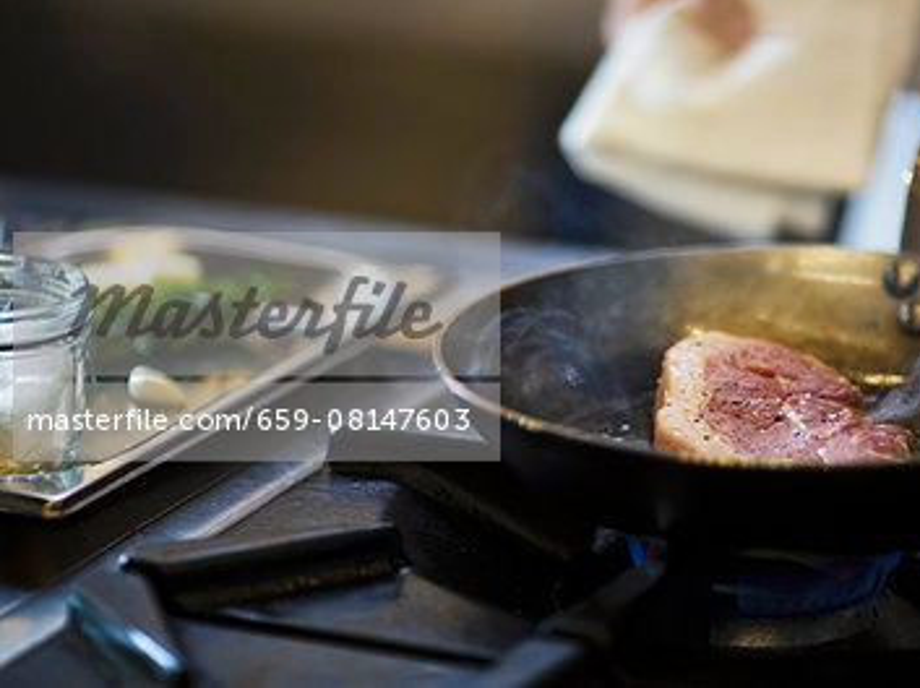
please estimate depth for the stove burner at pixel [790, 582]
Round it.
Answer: About 62cm.
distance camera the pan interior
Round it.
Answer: The camera is 79cm from the pan interior.
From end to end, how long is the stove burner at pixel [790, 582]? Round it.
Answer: It's 8cm long.
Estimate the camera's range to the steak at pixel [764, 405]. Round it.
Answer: That's 70cm.
